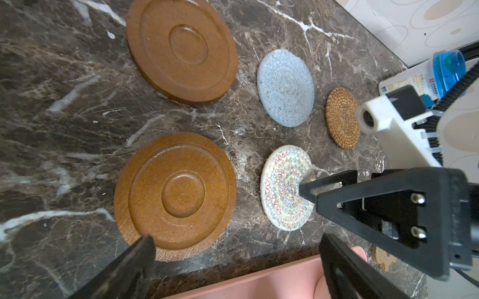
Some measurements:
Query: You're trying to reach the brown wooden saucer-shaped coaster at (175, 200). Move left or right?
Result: left
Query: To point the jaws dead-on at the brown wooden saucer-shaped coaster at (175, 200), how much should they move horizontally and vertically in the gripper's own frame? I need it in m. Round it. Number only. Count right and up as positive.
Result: [-0.06, -0.02]
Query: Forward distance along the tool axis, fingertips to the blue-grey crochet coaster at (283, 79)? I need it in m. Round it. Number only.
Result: 0.19
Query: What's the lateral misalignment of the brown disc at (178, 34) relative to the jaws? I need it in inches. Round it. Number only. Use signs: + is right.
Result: -2
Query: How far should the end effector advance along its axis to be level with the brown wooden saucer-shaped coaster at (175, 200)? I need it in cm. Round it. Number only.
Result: 6
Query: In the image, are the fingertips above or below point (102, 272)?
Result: above
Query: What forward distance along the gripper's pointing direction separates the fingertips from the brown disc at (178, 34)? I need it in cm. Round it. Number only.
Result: 14
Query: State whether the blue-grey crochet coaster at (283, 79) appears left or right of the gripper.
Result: right
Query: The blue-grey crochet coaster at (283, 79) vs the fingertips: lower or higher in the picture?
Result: higher
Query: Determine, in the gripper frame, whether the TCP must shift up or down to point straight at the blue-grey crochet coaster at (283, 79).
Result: up
